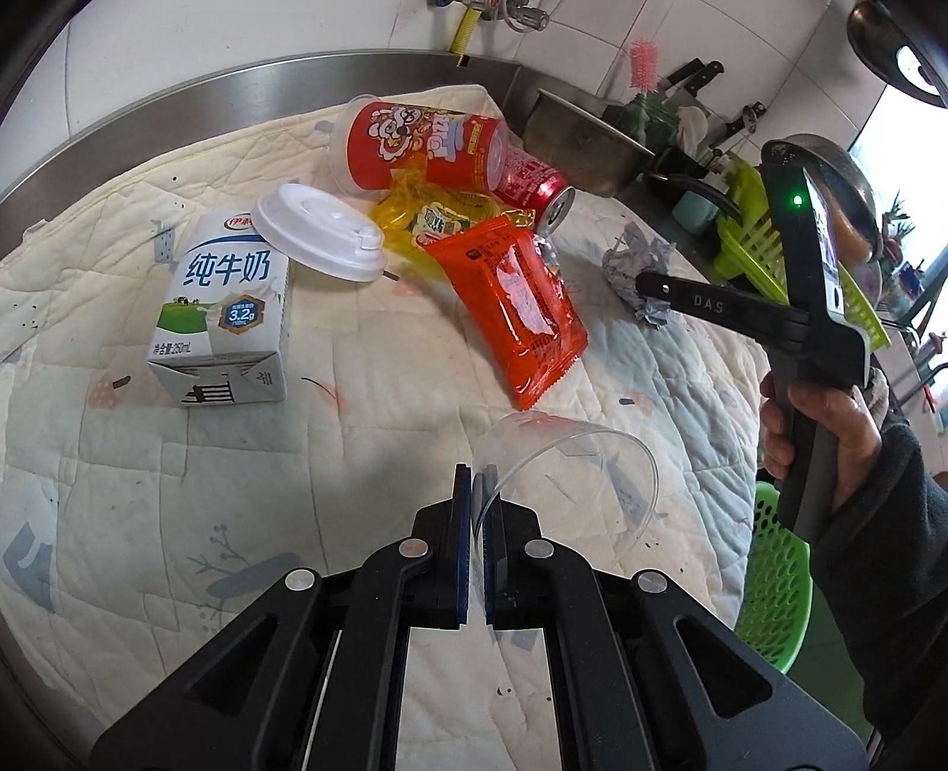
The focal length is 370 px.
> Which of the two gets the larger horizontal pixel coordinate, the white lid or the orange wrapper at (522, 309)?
The orange wrapper.
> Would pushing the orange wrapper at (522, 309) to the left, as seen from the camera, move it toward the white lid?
Yes.
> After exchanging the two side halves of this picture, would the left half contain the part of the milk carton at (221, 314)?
No.
